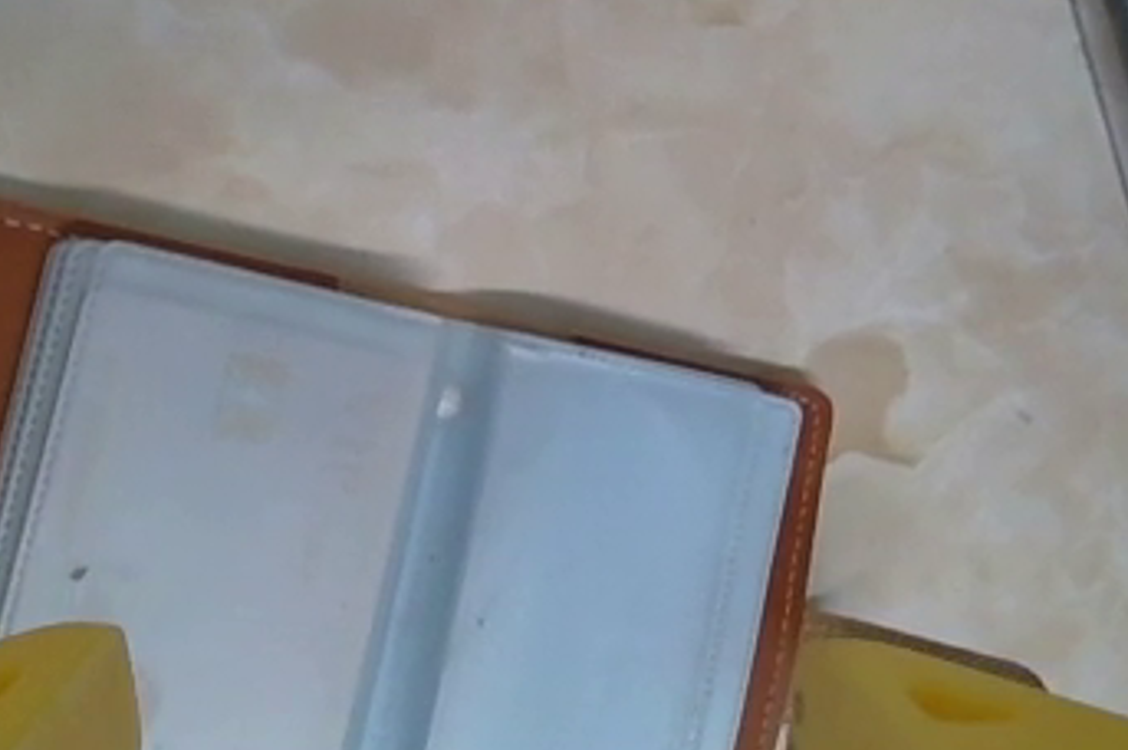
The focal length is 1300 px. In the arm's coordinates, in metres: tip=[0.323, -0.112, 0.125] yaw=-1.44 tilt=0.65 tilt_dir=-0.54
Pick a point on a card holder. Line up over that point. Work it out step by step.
Card holder: at (363, 626)
Where the gripper would land: (150, 483)
Error right in the image ≈ 0.033 m
Error up in the image ≈ -0.024 m
Image right, in the arm's axes = (cos(yaw), sin(yaw)) = (cos(-1.44), sin(-1.44)) = (0.130, -0.991)
Image up, in the arm's axes = (-sin(yaw), cos(yaw)) = (0.991, 0.130)
Move = error right × image right + error up × image up = 0.033 × (0.130, -0.991) + (-0.024) × (0.991, 0.130) = (-0.019, -0.036) m
Goal = tip + move = (0.323, -0.112) + (-0.019, -0.036) = (0.304, -0.148) m
Distance to move = √((-0.019)² + (-0.036)²) = 0.041 m
Lined up to begin with (within 0.02 m)? 0.041 ≥ 0.02, so no
